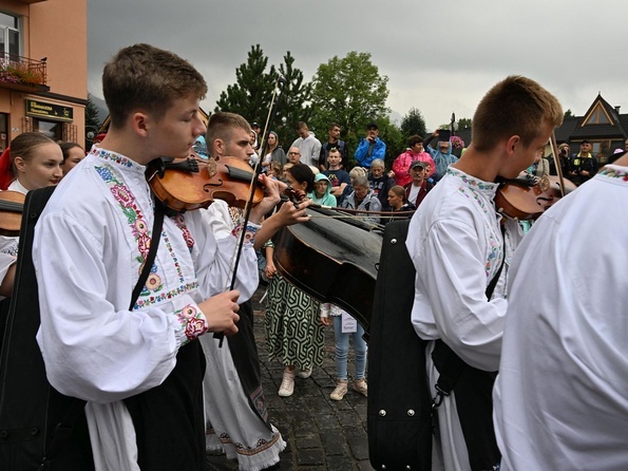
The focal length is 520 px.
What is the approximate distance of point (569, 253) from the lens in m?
1.03

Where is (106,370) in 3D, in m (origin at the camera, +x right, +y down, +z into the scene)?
(-0.62, 0.40, 1.58)

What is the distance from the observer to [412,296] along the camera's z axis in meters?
2.14

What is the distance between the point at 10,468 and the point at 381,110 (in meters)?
50.7

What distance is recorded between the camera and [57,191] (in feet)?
5.82

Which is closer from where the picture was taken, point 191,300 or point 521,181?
point 191,300

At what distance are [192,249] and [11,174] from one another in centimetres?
240

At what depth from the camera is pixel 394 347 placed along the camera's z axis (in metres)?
2.10

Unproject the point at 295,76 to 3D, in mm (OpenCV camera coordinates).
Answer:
(-1354, -11417, 37432)

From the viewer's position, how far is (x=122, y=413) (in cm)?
176

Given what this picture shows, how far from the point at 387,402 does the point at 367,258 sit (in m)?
1.05

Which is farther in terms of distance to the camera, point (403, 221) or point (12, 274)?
point (12, 274)

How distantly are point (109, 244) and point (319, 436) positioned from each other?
2794 millimetres

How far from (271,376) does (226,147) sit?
2.58 m

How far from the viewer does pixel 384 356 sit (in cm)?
211

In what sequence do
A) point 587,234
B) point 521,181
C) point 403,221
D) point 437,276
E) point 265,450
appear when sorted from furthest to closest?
point 265,450
point 521,181
point 403,221
point 437,276
point 587,234

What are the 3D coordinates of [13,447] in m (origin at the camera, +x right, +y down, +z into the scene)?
(-0.95, 0.67, 1.68)

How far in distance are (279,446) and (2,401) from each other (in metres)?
2.24

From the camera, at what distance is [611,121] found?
158 ft

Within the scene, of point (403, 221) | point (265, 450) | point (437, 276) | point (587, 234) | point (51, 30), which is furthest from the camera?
point (51, 30)

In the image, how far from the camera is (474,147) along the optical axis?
221 centimetres

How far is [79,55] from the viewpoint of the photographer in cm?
2588

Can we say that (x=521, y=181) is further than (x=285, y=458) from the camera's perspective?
No
